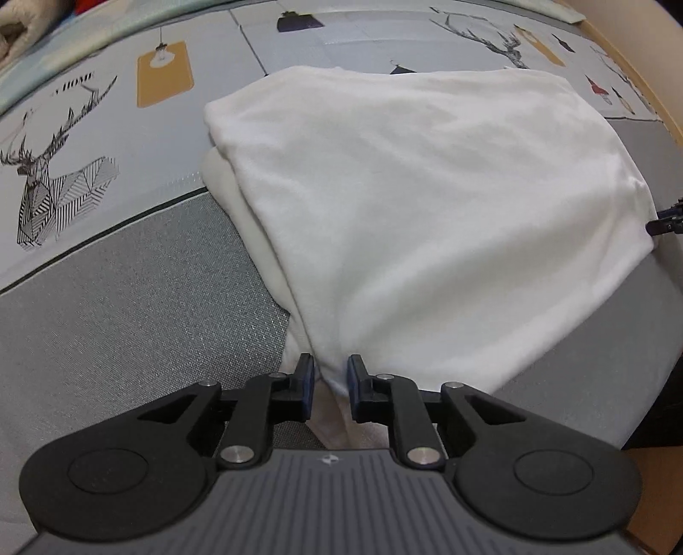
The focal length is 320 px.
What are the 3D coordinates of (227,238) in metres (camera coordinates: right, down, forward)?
(-0.066, -0.029, 0.190)

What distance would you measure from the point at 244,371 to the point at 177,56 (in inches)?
13.05

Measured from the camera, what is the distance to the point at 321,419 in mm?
153

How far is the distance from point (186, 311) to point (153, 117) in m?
0.184

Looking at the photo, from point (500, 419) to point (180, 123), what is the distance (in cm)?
28.4

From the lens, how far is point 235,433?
0.066 m

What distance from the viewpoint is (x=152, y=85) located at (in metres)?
0.232

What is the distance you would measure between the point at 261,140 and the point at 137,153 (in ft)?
0.389

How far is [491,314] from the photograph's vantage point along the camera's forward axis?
0.575 ft

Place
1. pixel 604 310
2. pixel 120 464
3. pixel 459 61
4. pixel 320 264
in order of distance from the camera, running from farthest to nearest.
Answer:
1. pixel 459 61
2. pixel 604 310
3. pixel 320 264
4. pixel 120 464

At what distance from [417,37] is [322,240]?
33.4 centimetres

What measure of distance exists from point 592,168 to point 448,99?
0.578 ft

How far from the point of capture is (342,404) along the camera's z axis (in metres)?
0.149

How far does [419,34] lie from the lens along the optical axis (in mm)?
303

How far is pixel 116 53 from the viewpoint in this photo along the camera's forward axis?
25.0cm

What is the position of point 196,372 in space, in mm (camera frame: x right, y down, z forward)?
(-78, 50, 164)

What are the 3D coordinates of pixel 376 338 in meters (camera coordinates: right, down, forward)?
(0.022, 0.027, 0.161)

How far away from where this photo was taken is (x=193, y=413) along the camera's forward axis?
7.2 centimetres

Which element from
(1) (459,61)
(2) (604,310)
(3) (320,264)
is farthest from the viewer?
(1) (459,61)

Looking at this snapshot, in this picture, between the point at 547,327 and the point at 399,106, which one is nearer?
the point at 547,327

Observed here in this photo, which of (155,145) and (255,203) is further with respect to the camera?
(155,145)

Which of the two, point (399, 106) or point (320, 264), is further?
point (399, 106)

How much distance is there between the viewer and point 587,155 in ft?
0.804
